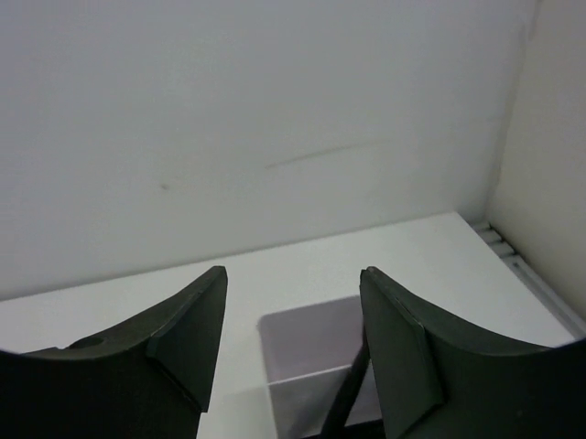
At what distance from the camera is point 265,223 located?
0.523m

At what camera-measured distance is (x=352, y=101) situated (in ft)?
1.455

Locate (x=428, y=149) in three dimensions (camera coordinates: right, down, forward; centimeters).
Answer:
(18.1, -10.4, 50.1)

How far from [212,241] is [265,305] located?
0.425 feet

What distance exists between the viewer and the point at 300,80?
419 mm

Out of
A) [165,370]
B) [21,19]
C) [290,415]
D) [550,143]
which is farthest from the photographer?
[550,143]

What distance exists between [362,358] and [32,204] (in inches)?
17.39

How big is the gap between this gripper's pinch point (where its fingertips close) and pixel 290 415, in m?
0.197

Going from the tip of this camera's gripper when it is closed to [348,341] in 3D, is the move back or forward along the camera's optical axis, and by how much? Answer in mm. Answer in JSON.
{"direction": "forward", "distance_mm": 176}

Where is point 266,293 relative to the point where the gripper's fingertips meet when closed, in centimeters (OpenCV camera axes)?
(-4.1, 7.0, 33.1)

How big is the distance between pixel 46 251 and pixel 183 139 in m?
0.256

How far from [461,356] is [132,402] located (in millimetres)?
59

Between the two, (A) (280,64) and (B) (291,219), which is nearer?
(A) (280,64)

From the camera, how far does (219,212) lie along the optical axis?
0.498 m

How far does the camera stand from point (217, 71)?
0.397 meters

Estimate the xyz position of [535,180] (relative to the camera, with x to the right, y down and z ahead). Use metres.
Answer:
(0.313, -0.058, 0.474)

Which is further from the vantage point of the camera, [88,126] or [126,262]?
[126,262]

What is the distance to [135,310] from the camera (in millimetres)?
473

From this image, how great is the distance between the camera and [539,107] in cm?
44.3

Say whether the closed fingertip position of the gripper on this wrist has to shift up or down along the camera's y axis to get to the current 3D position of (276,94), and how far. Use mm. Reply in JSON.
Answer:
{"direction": "up", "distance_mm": 174}

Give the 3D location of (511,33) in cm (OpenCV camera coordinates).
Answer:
(25.6, -23.1, 43.0)

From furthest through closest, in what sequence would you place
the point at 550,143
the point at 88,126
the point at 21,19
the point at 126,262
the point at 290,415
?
the point at 126,262
the point at 550,143
the point at 88,126
the point at 21,19
the point at 290,415

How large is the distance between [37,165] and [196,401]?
0.439 meters

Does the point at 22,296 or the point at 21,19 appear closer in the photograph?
the point at 21,19

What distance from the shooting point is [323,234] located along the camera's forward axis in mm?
555

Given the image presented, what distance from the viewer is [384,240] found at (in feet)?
1.777

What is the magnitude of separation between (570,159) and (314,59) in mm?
321
